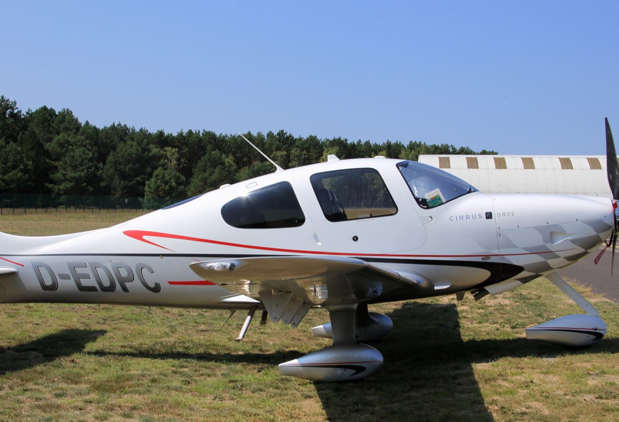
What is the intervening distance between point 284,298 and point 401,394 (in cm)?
162

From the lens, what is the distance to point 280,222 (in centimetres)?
697

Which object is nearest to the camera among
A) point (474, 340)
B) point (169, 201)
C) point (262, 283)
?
point (262, 283)

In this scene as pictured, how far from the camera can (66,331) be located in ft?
30.1

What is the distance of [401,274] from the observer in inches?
265

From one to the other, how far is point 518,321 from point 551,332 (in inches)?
101

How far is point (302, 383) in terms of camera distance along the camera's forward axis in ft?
22.0

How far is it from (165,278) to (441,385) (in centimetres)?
357

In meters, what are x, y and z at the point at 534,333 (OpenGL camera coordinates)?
(2.83, -1.56, -7.49)

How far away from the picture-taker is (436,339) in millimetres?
8783

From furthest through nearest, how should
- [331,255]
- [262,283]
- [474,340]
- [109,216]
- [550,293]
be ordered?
[109,216] > [550,293] > [474,340] > [331,255] > [262,283]

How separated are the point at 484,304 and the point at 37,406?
8919 millimetres

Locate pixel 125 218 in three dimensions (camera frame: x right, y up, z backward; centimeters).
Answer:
(-1792, -73, -5479)

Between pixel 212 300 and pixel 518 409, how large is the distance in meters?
3.79

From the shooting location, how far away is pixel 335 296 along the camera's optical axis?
6.44m

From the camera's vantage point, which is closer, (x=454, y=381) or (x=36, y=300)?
(x=454, y=381)

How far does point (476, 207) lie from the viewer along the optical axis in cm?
709

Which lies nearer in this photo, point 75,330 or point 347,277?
point 347,277

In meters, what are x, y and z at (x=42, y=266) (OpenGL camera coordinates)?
(-3.60, -0.75, -7.48)

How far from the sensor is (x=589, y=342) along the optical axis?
7336 mm

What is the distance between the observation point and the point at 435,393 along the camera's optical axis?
6.09 meters

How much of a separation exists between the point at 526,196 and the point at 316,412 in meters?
3.76

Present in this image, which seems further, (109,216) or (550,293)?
(109,216)
